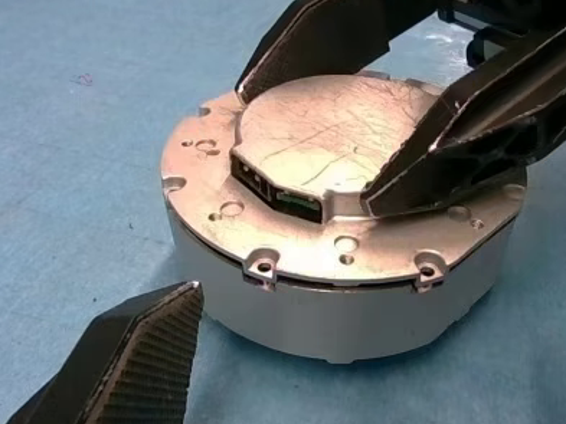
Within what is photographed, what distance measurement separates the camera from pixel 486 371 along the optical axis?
0.143 metres

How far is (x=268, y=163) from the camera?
0.432 ft

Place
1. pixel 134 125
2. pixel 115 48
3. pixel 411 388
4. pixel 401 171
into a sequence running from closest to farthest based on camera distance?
pixel 401 171
pixel 411 388
pixel 134 125
pixel 115 48

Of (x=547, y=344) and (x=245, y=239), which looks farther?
(x=547, y=344)

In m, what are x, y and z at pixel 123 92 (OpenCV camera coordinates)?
(-0.069, -0.052, 0.257)

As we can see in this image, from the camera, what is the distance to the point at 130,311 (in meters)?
0.086

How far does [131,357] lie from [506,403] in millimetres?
100

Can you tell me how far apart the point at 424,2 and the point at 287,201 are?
86mm

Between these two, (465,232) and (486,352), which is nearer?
(465,232)

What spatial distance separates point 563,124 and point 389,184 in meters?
0.041

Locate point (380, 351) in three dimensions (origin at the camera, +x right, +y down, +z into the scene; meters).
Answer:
(0.023, 0.033, 0.132)

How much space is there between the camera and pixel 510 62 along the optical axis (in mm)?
115

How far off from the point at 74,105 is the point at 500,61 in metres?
0.187

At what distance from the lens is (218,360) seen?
14.5cm

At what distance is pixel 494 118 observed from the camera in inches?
4.34

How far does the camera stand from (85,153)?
0.219 meters

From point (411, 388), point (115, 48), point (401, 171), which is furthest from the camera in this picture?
point (115, 48)

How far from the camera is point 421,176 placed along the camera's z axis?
11.5 cm

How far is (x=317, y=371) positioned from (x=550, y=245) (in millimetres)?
94

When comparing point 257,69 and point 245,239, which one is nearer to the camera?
point 245,239

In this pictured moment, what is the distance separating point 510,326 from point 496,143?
2.60 inches

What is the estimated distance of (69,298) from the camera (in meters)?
0.164

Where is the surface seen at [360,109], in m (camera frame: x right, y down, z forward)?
(0.020, -0.026, 0.146)
